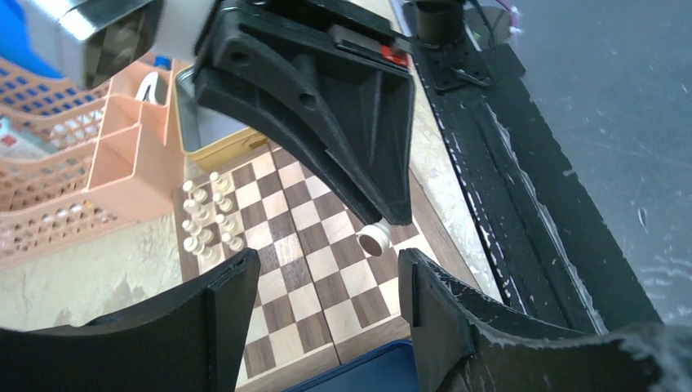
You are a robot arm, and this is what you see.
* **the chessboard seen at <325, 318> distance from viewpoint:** 33.7 cm
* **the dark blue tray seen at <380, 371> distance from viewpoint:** 32.1 cm
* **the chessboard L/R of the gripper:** left
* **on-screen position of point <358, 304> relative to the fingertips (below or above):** below
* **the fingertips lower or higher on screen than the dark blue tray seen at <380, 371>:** higher
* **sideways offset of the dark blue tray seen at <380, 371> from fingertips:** 3.5 cm right
